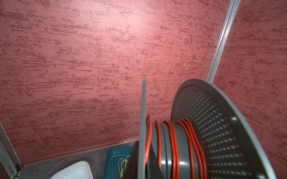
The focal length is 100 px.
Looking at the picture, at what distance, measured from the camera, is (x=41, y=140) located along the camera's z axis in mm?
525

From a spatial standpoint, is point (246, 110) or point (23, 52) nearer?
point (23, 52)

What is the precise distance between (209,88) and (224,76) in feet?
2.580

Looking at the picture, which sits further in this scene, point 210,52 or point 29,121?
point 210,52

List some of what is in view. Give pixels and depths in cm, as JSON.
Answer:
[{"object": "hub", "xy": [174, 147], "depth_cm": 10.4}]

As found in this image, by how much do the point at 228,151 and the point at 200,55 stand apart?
730mm

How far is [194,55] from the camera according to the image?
65.5 centimetres

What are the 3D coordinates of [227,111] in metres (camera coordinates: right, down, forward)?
(0.064, 0.016, 0.076)

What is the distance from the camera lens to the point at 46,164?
532 millimetres

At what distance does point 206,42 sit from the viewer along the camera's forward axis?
652 mm

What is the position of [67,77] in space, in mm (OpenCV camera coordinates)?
(-338, -48, 454)

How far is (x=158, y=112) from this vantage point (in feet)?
2.392

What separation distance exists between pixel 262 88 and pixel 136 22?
0.718m

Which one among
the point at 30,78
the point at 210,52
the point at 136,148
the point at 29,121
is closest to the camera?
the point at 136,148

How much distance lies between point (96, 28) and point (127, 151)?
0.622 meters

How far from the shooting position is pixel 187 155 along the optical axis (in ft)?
0.339

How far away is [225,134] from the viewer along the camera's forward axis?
7.8 cm

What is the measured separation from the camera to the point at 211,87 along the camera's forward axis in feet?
0.308
